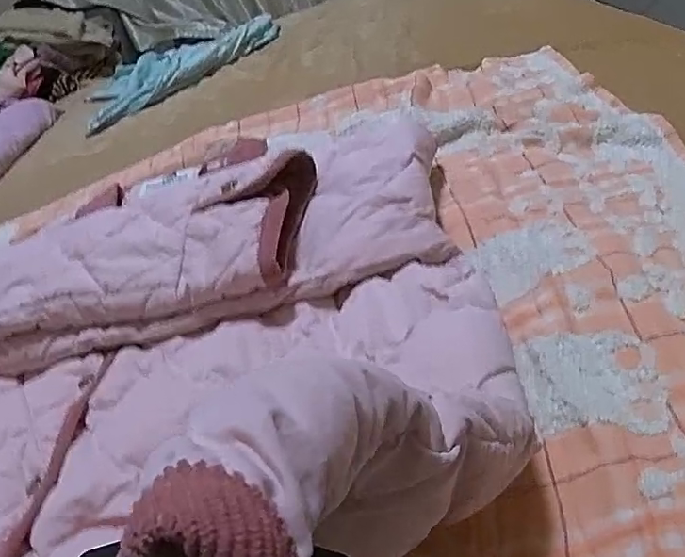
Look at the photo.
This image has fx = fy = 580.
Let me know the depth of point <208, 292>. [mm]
The photo places point <208, 292> at a depth of 373 mm.
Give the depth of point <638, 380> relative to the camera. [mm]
The scene depth at point <638, 380> is 276 mm.
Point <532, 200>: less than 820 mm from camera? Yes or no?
Yes
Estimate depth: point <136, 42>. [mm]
The estimated depth of point <136, 42> from the camera is 2562 mm.
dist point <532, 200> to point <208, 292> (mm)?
Point <532, 200> and point <208, 292> are 257 mm apart.
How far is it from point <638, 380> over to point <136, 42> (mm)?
Measured point to point, point <638, 380> and point <136, 42> are 2826 mm apart.
